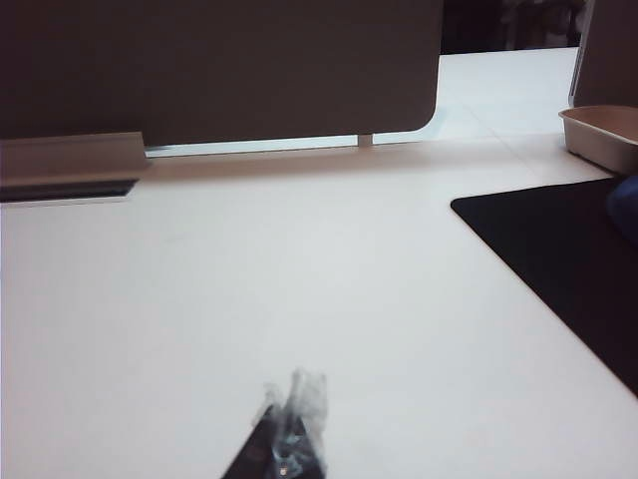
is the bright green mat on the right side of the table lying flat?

The mat on the right is lying flat, but it's black, not green.

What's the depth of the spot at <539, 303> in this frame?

356 millimeters

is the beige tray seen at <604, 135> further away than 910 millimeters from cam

No

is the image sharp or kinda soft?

It's a bit soft and grainy overall, with blur around the gripper tip.

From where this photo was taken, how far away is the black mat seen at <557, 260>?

400 millimeters

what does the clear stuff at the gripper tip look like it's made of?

Transparent plastic, by the look of it

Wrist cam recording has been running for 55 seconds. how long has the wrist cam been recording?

It's been recording for 55 seconds.

